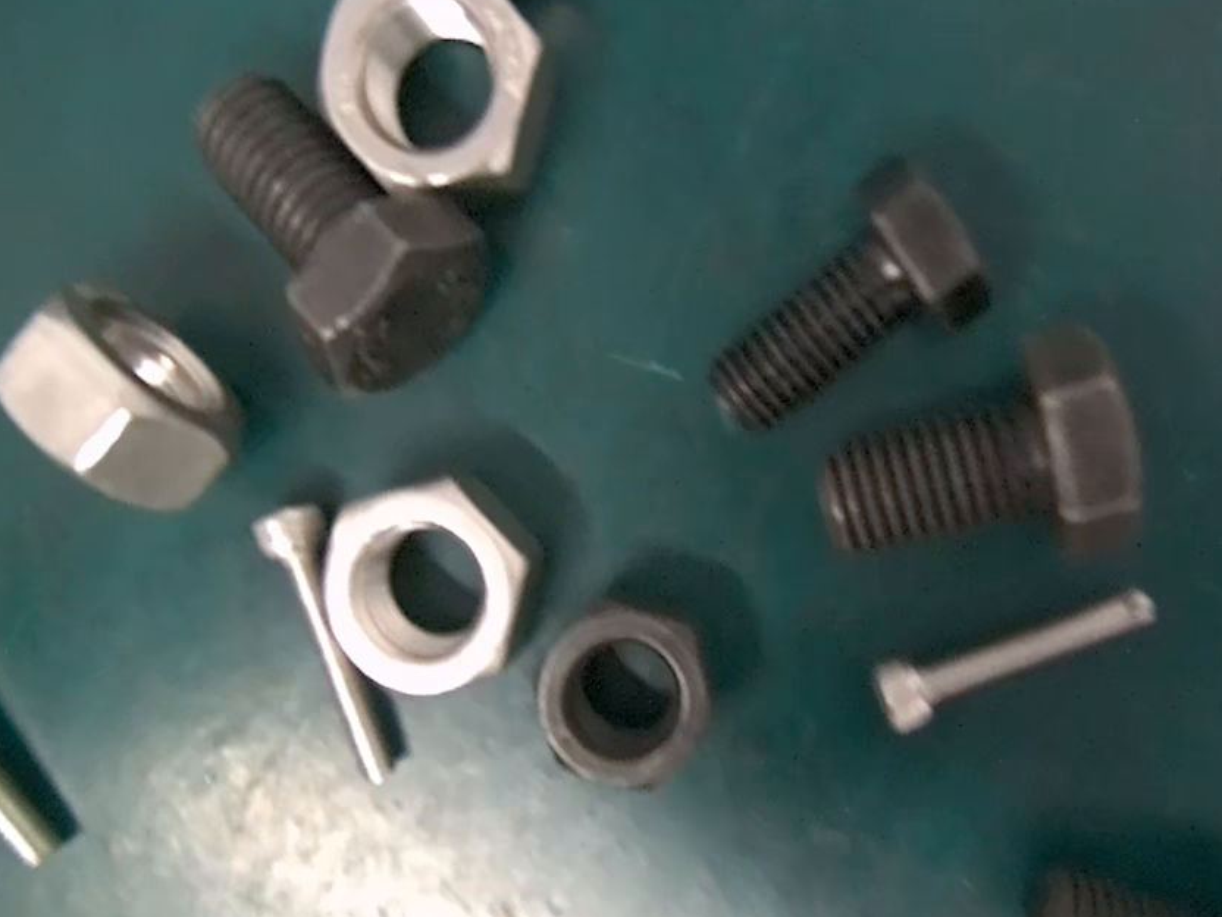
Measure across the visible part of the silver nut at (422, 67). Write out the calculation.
Real size ≈ 2.6 cm
Edge pixels: (320, 63), (549, 73)
Size in the image = √((549 − 320)² + (73 − 63)²) = 229 px
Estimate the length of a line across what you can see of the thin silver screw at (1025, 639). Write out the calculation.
Real size ≈ 3.5 cm
Edge pixels: (881, 705), (1133, 590)
Size in the image = √((1133 − 881)² + (705 − 590)²) = 277 px
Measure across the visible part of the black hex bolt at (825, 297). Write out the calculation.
Real size ≈ 3.0 cm
Edge pixels: (724, 350), (962, 226)
Size in the image = √((962 − 724)² + (350 − 226)²) = 268 px
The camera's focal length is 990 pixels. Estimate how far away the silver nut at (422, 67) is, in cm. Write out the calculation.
Distance from the camera = focal length × real size / size in the image = 990 × 2.6 / 229 = 11.2 cm
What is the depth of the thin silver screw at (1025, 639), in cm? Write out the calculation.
Distance from the camera = focal length × real size / size in the image = 990 × 3.5 / 277 = 12.5 cm
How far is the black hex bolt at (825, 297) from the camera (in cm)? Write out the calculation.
Distance from the camera = focal length × real size / size in the image = 990 × 3.0 / 268 = 11.1 cm
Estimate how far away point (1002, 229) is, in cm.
12.4
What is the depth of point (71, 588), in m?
0.14
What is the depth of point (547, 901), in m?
0.14
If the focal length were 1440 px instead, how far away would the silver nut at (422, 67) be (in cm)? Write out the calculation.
Distance from the camera = focal length × real size / size in the image = 1440 × 2.6 / 229 = 16.3 cm
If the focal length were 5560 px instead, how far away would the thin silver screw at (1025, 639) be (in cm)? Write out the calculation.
Distance from the camera = focal length × real size / size in the image = 5560 × 3.5 / 277 = 70.3 cm
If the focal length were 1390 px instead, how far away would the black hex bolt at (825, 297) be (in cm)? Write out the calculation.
Distance from the camera = focal length × real size / size in the image = 1390 × 3.0 / 268 = 15.6 cm
